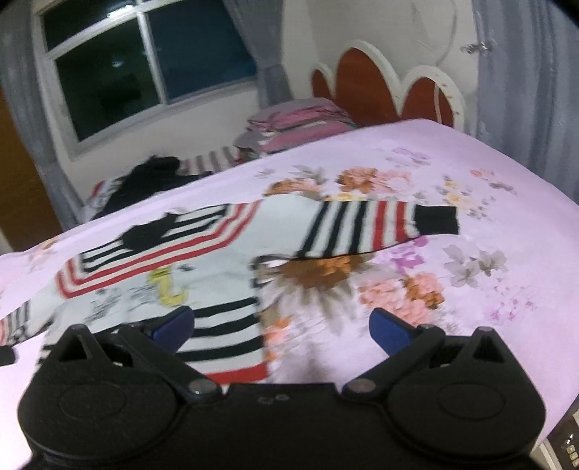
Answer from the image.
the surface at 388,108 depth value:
114.1 cm
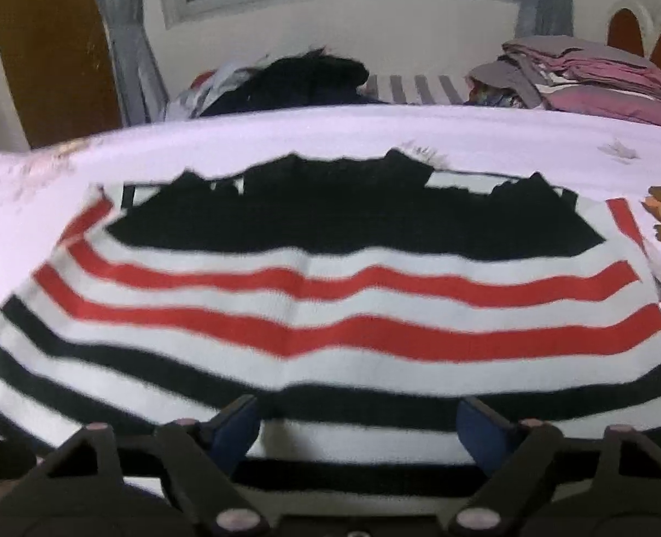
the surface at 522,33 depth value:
142.8 cm
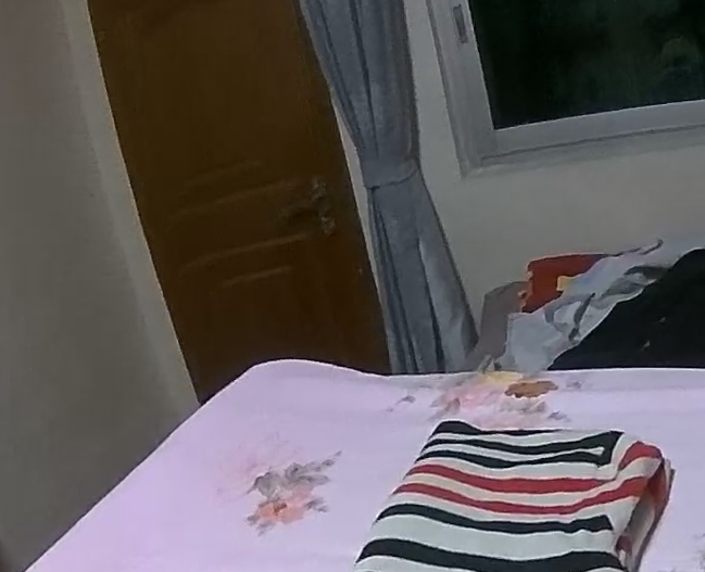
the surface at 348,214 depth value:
250.3 cm
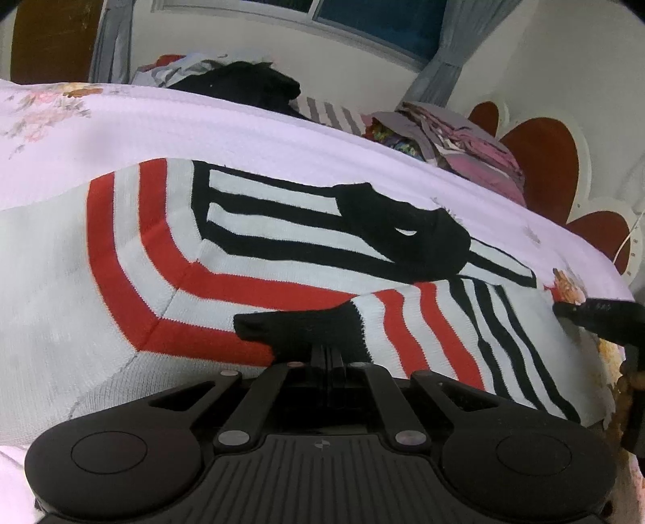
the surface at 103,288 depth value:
12.7 cm
